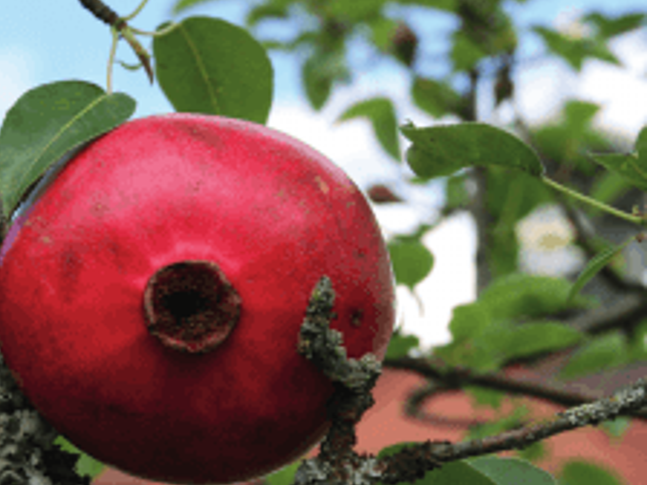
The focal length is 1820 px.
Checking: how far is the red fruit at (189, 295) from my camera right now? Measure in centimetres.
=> About 35.3 centimetres.
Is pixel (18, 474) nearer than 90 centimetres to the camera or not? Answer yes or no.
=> Yes.
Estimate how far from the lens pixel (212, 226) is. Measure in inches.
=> About 13.9 inches.
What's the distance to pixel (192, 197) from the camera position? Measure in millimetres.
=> About 356 millimetres.
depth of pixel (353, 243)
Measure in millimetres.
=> About 366 millimetres.
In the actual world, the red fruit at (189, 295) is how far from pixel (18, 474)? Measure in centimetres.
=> About 5.3 centimetres.
